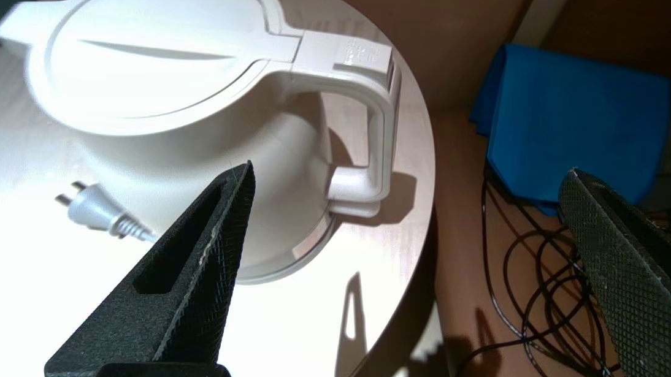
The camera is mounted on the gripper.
The camera is separated from the blue cloth by 62 cm.
The camera is separated from the kettle by 16 cm.
The blue cloth is roughly 32 cm across.
